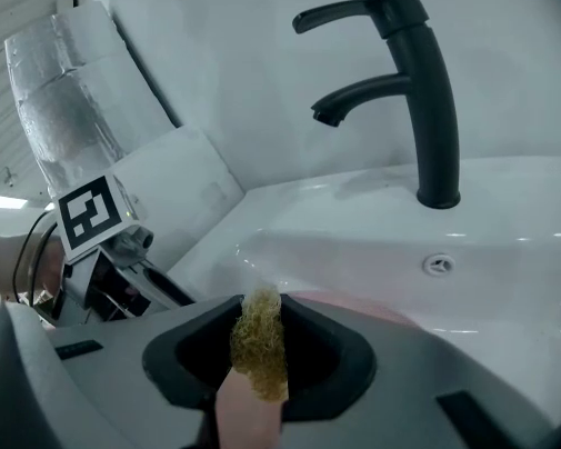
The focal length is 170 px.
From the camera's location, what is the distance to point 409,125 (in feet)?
0.534

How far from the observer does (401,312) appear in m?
0.163

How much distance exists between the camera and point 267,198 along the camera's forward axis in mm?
322

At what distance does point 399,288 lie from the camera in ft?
0.514

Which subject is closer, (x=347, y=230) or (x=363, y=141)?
(x=347, y=230)

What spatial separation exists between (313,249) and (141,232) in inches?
8.25

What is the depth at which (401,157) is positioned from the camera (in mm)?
192

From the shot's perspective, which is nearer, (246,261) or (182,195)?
(246,261)

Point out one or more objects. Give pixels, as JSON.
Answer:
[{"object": "sponge", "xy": [260, 345]}, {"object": "pink plate", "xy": [248, 429]}]

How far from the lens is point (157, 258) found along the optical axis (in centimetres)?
29.3

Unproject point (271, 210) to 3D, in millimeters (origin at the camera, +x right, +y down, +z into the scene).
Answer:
(-15, -24, 285)

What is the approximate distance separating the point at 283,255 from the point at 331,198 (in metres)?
0.109

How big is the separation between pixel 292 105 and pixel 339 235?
0.206 metres

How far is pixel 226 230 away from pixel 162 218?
0.145m

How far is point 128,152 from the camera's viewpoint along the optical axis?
0.966 feet

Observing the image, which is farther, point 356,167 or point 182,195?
point 182,195

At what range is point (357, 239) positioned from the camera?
173 mm

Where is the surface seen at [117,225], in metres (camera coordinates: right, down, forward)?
(-0.130, 0.002, 0.099)
